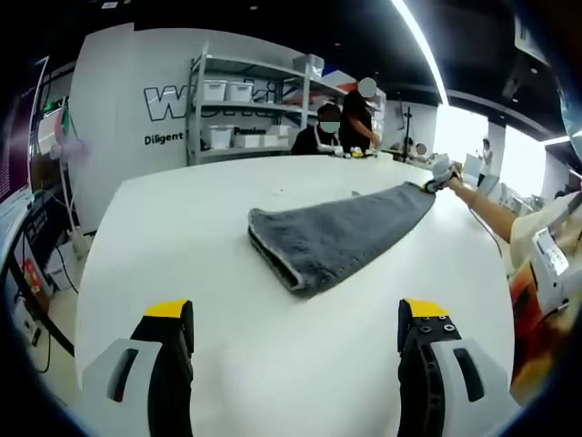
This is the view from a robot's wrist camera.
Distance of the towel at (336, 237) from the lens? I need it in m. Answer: Approx. 0.266 m.
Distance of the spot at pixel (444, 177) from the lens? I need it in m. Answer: Approx. 0.501 m.
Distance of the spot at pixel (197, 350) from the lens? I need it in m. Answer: Approx. 0.118 m.
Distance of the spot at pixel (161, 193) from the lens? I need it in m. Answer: Approx. 0.457 m.
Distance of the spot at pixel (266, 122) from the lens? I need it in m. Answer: Approx. 2.827 m.
